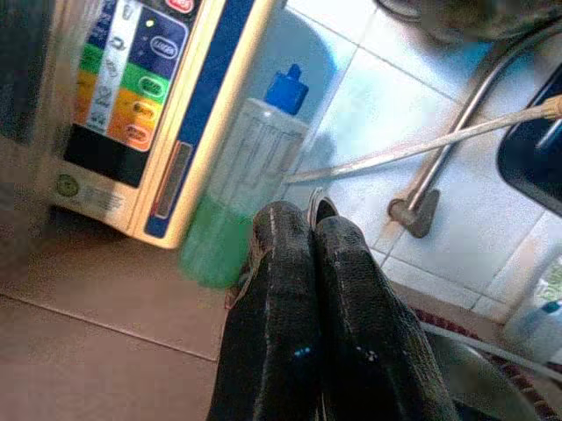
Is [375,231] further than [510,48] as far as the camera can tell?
Yes

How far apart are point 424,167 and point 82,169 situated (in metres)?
0.42

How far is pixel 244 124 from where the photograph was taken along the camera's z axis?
28.4 centimetres

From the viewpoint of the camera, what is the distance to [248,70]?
0.27 meters

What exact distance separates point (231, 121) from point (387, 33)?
0.904ft

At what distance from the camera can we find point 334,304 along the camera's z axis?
0.07m

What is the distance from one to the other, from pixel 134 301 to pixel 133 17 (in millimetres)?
209

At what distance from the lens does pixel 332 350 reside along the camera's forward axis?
0.06 m

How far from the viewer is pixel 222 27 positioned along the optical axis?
255 millimetres

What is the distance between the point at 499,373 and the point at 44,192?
577 mm

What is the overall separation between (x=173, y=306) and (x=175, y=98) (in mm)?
165

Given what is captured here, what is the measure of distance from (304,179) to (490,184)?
0.28 meters

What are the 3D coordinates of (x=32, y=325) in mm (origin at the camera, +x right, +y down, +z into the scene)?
(-156, 72, 219)

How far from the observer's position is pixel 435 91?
1.537ft

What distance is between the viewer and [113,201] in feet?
0.97

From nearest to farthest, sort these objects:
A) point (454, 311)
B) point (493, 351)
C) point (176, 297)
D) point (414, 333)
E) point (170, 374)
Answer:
point (414, 333), point (170, 374), point (176, 297), point (493, 351), point (454, 311)

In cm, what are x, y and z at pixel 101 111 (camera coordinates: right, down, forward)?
(-13.9, -7.5, 26.9)

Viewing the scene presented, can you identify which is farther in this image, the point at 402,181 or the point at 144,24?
the point at 402,181

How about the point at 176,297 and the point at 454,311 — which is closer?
the point at 176,297

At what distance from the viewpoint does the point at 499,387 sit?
0.48m

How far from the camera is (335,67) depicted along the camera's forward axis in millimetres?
449

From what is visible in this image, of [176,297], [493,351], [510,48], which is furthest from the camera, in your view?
[493,351]

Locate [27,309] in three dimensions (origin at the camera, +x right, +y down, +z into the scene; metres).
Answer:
(-0.166, 0.064, 0.228)
